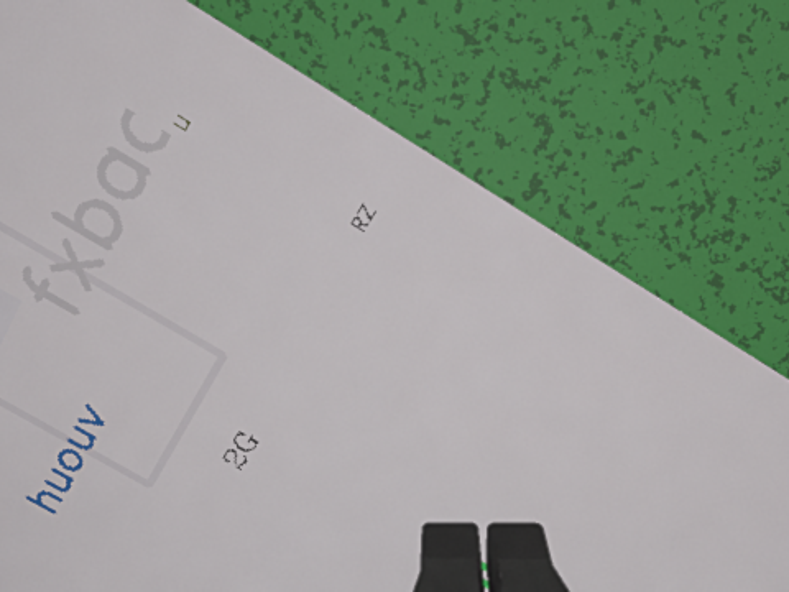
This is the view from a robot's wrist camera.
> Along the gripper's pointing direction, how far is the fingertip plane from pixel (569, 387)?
5.8 centimetres
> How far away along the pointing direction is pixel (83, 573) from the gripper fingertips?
6.3 centimetres
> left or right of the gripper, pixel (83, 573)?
left
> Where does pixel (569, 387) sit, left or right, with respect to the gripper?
right
